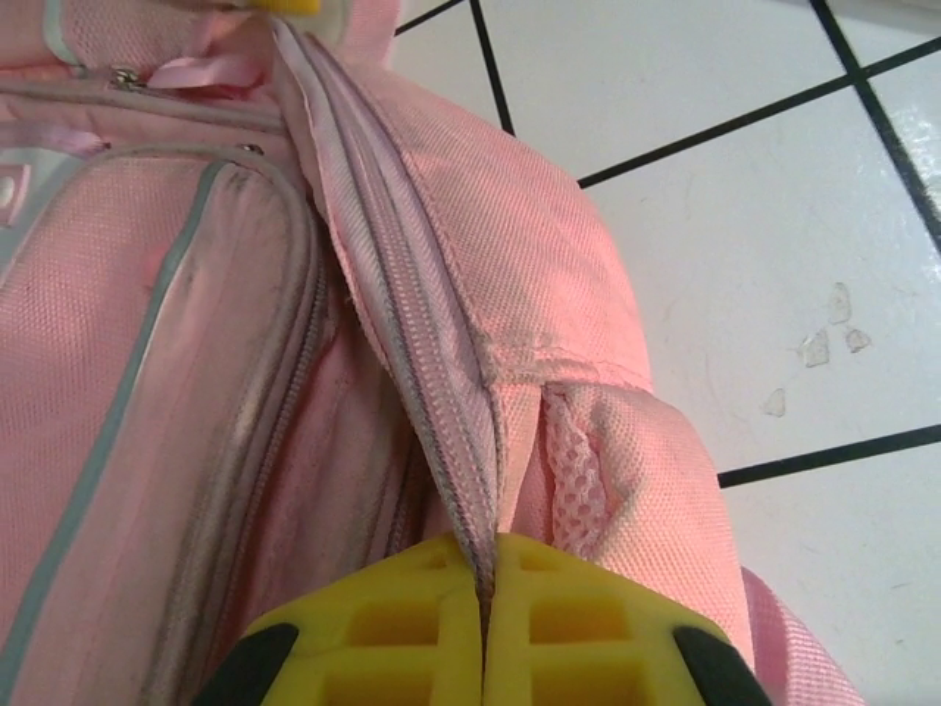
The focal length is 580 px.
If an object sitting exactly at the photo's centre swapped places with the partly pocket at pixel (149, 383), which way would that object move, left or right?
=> left
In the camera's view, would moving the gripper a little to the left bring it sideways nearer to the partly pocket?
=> yes
